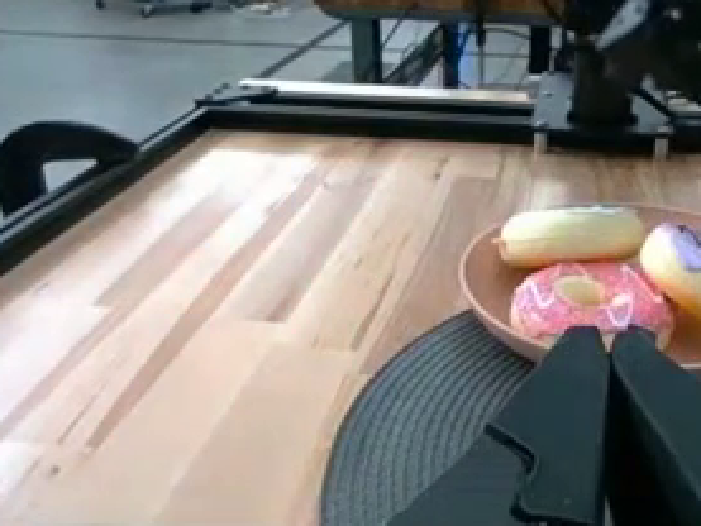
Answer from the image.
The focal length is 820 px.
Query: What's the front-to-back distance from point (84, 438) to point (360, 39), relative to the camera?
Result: Approx. 1401 mm.
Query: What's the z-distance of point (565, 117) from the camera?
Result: Approx. 724 mm.
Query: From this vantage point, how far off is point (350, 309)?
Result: Approx. 478 mm.
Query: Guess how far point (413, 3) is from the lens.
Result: Approx. 1614 mm.
